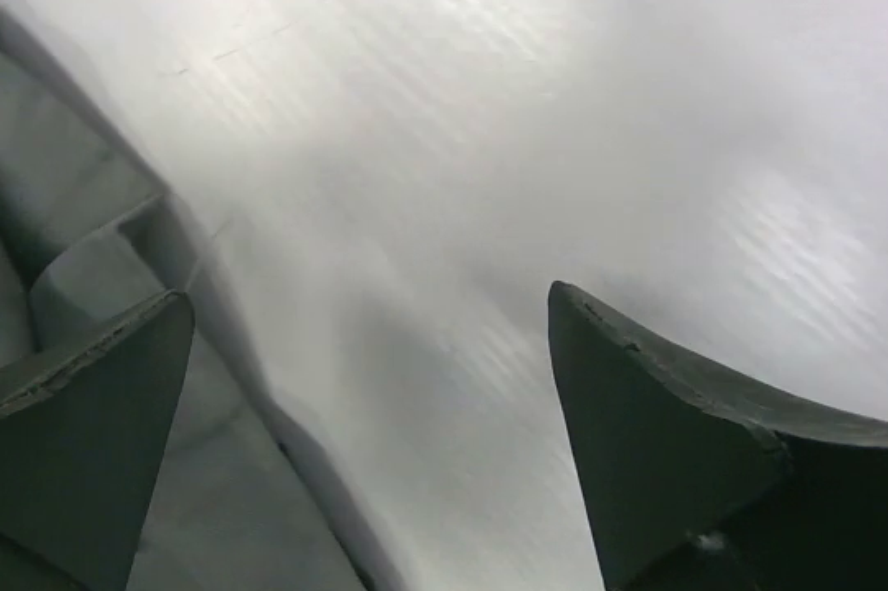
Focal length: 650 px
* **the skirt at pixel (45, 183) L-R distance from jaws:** 10.7 cm left.
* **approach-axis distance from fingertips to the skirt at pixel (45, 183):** 6.3 cm.
